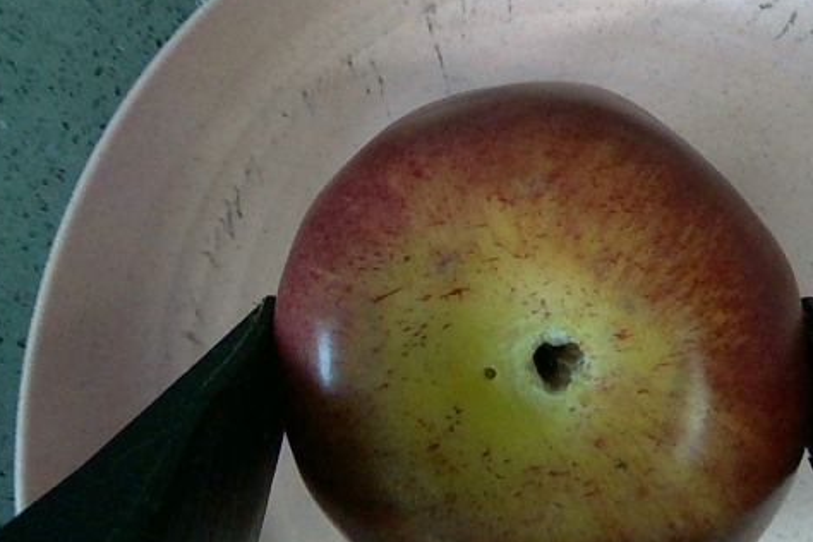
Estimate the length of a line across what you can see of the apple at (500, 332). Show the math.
Real size ≈ 6.5 cm
Endpoints: (277, 335), (801, 330)
Size in the image = √((801 − 277)² + (335 − 330)²) = 524 px
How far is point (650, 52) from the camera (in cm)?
16.5
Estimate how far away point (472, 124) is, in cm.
8.5
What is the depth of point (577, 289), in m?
0.07
